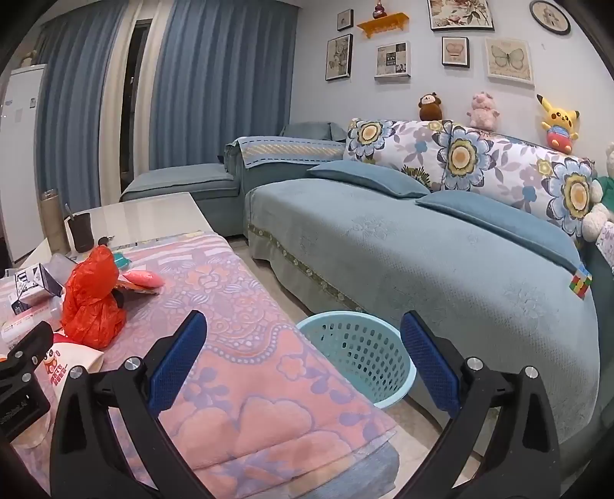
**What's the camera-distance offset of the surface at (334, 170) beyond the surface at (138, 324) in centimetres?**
approx. 88.7 centimetres

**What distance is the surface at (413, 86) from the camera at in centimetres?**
approx. 113.9 centimetres

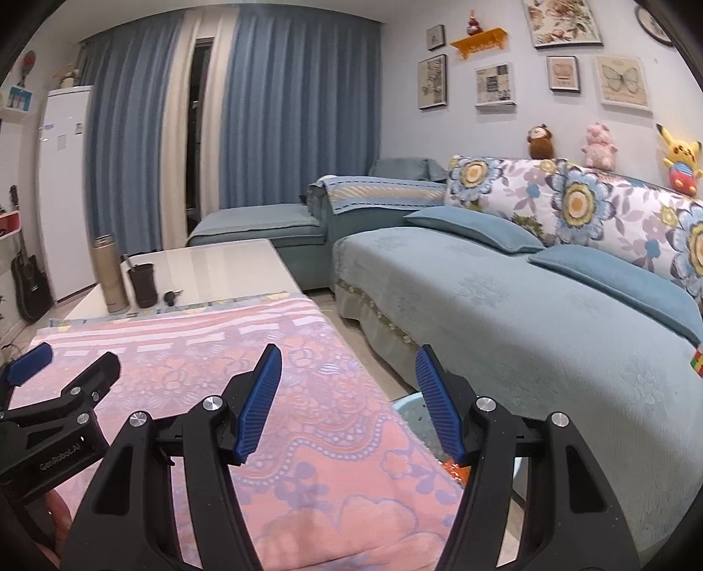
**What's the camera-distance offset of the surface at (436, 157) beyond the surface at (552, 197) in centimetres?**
approx. 93.3 centimetres

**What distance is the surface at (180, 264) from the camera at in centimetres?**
approx. 82.0 centimetres

